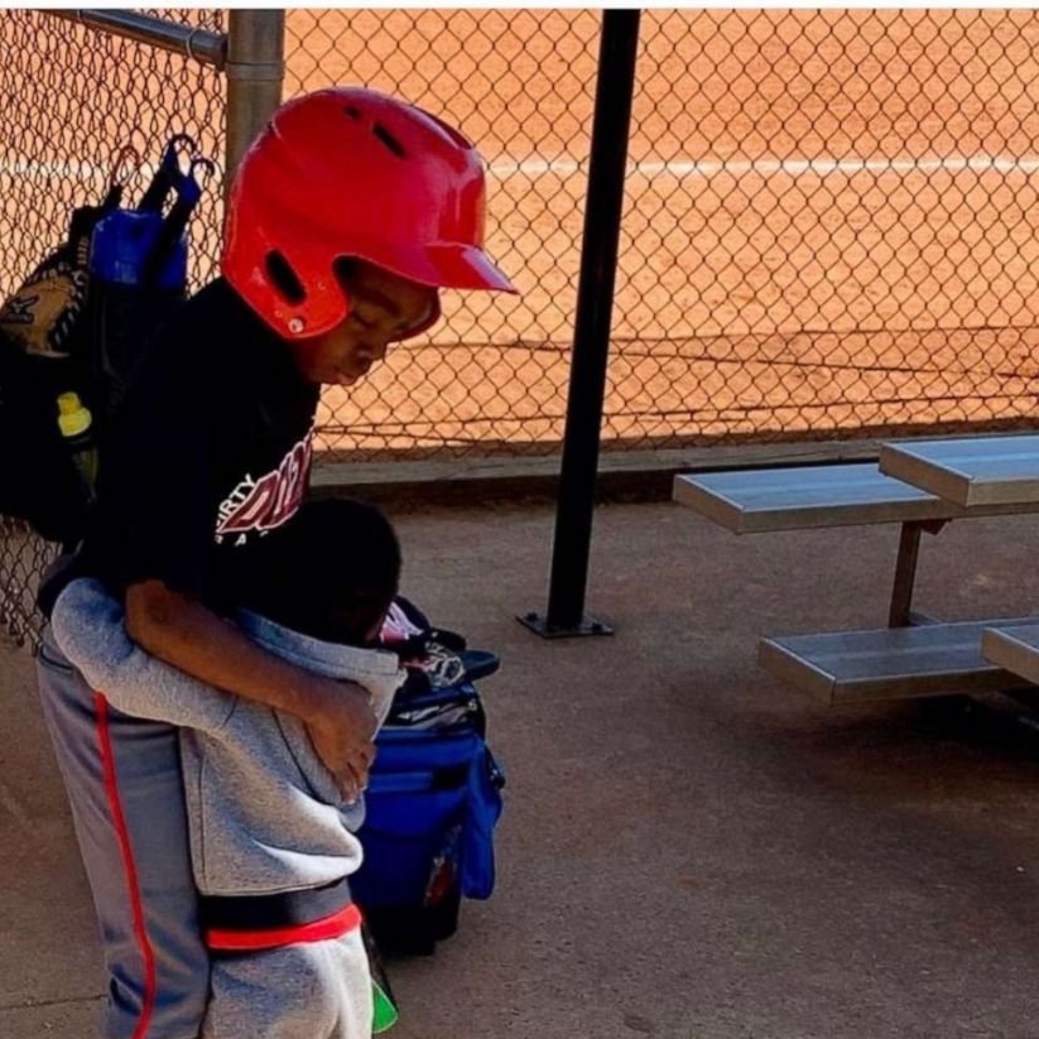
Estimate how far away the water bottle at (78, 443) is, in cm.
332.4
